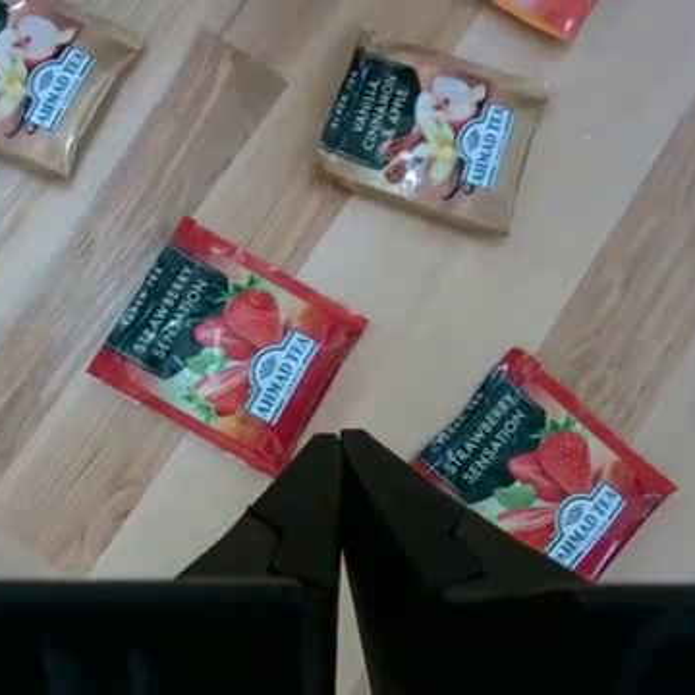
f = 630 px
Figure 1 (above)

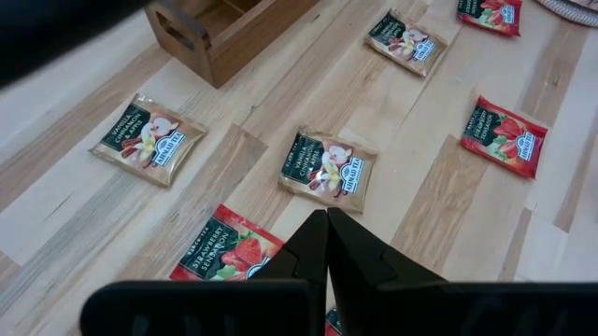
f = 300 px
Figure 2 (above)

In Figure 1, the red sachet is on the left.
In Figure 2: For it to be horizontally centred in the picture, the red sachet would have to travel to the left.
